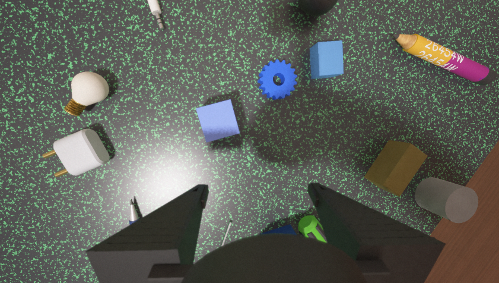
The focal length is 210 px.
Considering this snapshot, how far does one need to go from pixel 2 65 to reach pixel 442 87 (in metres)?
0.434

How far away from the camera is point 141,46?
0.188 m

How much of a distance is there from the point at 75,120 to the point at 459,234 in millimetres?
674

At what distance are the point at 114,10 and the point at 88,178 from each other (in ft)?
0.511

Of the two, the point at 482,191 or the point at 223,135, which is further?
the point at 482,191

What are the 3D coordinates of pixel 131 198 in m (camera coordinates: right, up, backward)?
(-0.118, -0.057, -0.204)

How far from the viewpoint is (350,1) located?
8.13 inches

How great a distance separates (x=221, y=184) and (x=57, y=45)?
19.3cm

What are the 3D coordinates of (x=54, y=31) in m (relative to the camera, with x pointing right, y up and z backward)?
(-0.170, 0.095, -0.179)

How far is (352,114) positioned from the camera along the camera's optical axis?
0.222m

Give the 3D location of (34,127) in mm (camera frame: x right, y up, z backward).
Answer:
(-195, 13, -186)

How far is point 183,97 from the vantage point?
0.198 m

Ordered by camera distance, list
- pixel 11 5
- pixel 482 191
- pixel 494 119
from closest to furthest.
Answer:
pixel 11 5
pixel 494 119
pixel 482 191

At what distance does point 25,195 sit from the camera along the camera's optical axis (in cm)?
19.2

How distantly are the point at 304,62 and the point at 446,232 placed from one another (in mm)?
521

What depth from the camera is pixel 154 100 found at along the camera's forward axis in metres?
0.196

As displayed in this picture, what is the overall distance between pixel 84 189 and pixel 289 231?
8.20 inches

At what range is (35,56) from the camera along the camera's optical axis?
0.587 feet

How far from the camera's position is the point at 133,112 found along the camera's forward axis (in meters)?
0.195

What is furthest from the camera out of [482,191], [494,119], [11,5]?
[482,191]

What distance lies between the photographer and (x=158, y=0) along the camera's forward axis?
18.5cm
